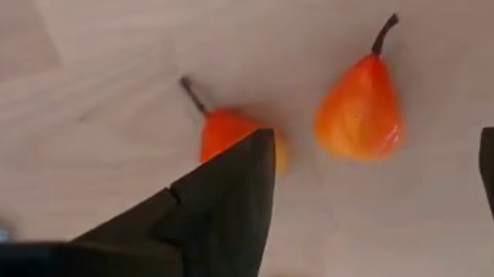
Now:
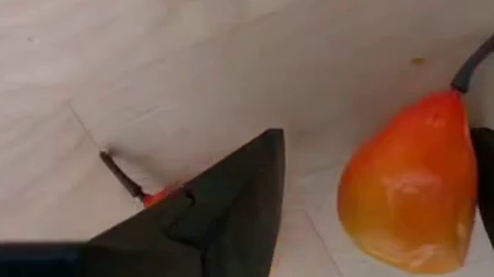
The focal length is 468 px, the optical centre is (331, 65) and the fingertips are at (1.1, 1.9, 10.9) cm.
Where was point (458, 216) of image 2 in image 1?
[384, 129]
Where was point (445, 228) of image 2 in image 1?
[377, 136]
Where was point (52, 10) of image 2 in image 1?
out of view
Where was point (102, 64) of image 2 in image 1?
[196, 19]
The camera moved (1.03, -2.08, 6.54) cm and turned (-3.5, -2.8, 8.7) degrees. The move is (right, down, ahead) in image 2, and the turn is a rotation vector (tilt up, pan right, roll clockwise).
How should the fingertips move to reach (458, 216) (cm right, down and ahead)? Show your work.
Match in image 1: (384, 129)
Lens distortion: small
With the camera's turn undone = (384, 129) rotated by (3.5, 2.8, -8.7) degrees = (414, 90)
Disparity in y = 90 - 216 = -126 px
Pixels from centre = 90 - 65 = 25 px
Depth = (focal length · move down - pixels from centre · move ahead) / disparity = (468 · (-2.08) - 25 · 6.54) / (-126) = (-973.44 - 163.5) / (-126) = -1136.94 / (-126) = 9.0 cm
Right of the camera = (x - centre x) · depth / focal length = (458 - 331) · 9.0 / 468 = 2.4 cm
Down from the camera = (y - centre y) · depth / focal length = (216 - 65) · 9.0 / 468 = 2.9 cm
Offset = (right, down, depth) - fingertips = (2.4, 2.9, 9.0) - (1.1, 1.9, 10.9) = (1.3, 1.0, -1.9) cm
Between the fingers? yes
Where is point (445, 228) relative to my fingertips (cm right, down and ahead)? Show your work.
Match in image 1: (377, 136)
Lens distortion: small
With the camera's turn undone = (377, 136) rotated by (3.5, 2.8, -8.7) degrees = (408, 98)
Disparity in y = 98 - 228 = -130 px
Pixels from centre = 98 - 65 = 33 px
Depth = (focal length · move down - pixels from centre · move ahead) / disparity = (468 · (-2.08) - 33 · 6.54) / (-130) = (-973.44 - 215.82) / (-130) = -1189.26 / (-130) = 9.1 cm
Right of the camera = (x - centre x) · depth / focal length = (445 - 331) · 9.1 / 468 = 2.2 cm
Down from the camera = (y - centre y) · depth / focal length = (228 - 65) · 9.1 / 468 = 3.2 cm
Offset = (right, down, depth) - fingertips = (2.2, 3.2, 9.1) - (1.1, 1.9, 10.9) = (1.1, 1.3, -1.8) cm
Between the fingers? yes
